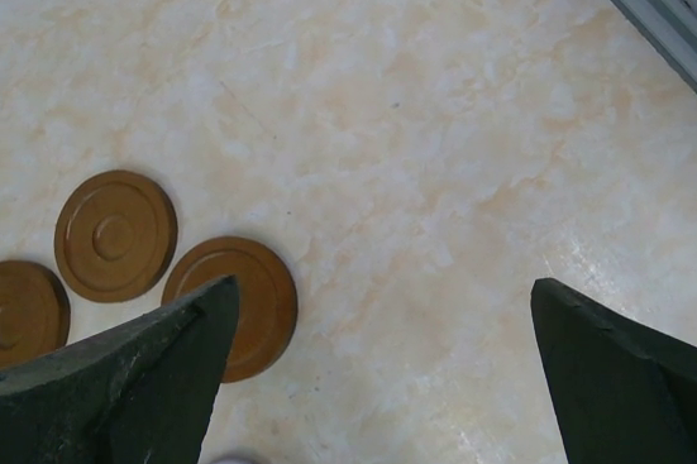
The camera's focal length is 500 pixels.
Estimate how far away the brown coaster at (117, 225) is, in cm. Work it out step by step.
Actual span ≈ 10.6 cm
Opposite edges: (115, 171), (115, 301)
Span in pixels = 301 − 171 = 130 px
Depth = focal length × actual span / span in pixels = 500 × 10.6 / 130 = 40.8 cm
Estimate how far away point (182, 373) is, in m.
0.109
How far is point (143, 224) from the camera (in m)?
0.398
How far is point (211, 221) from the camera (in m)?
0.394
